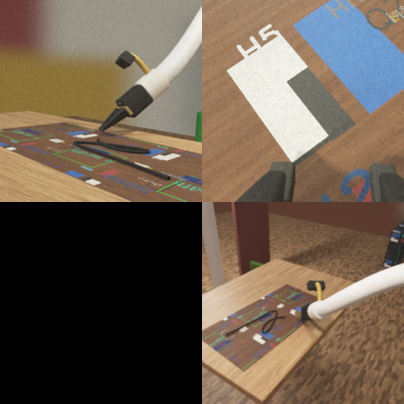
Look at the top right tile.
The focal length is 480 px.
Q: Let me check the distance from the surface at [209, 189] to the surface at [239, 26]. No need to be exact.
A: 7 cm
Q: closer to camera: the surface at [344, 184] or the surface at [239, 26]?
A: the surface at [344, 184]
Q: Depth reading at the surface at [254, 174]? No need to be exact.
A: 17 cm
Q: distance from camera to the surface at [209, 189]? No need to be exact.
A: 17 cm
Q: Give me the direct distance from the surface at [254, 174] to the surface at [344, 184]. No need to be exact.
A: 3 cm
